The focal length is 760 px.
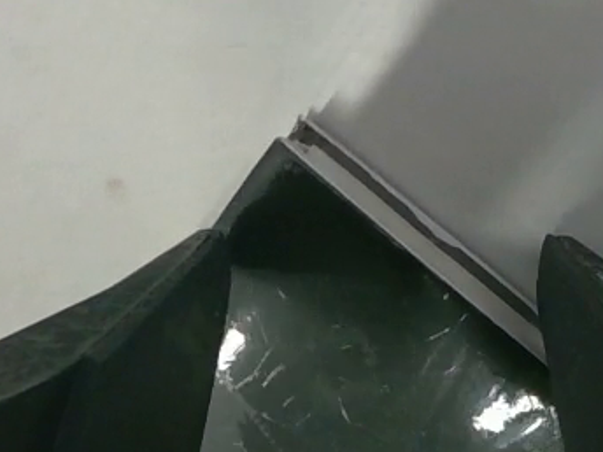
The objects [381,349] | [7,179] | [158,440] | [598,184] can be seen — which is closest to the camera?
[158,440]

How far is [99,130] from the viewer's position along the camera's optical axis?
18.3cm

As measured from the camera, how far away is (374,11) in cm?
14.5

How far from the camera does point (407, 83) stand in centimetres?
14.7

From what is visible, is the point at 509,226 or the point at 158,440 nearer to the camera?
the point at 158,440

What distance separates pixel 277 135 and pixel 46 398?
0.312 feet

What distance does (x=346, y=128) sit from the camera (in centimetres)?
15.7

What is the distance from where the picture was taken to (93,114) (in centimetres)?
18.1

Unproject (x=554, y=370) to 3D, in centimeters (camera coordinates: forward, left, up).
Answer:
(13.2, -4.5, -2.5)

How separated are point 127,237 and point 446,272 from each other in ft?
0.267

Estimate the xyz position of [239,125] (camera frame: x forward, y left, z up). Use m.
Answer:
(0.167, 0.013, 0.022)

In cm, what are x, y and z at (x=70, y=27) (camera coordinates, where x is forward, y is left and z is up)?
(17.5, 5.1, 4.5)

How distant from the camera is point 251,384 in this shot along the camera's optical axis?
17.5 cm

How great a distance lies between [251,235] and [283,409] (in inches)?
1.57

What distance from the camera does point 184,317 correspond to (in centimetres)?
12.4

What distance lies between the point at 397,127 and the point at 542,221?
35mm

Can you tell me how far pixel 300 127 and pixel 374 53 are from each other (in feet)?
0.076

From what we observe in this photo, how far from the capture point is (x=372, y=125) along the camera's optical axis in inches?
6.06

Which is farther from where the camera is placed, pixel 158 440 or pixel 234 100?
pixel 234 100

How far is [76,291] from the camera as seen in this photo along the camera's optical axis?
0.206m

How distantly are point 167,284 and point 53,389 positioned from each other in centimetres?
3.7

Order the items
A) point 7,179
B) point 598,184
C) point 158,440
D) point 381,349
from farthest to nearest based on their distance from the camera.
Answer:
point 7,179, point 381,349, point 598,184, point 158,440
